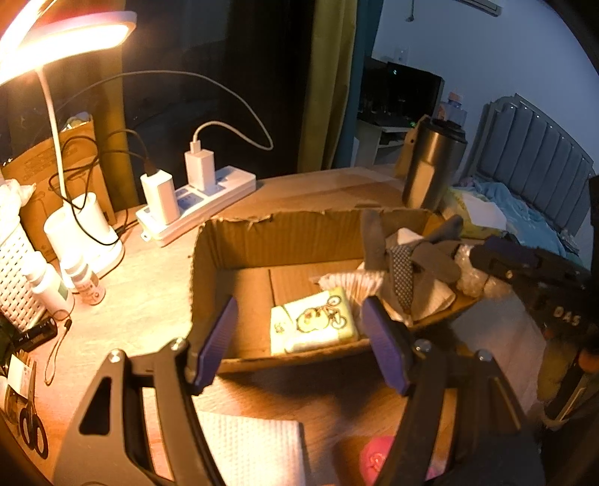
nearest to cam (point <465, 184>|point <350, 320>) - point <350, 320>
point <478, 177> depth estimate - 1443 millimetres
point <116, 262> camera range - 219 millimetres
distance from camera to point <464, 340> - 188 millimetres
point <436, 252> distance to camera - 184 millimetres
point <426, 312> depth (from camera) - 193 millimetres
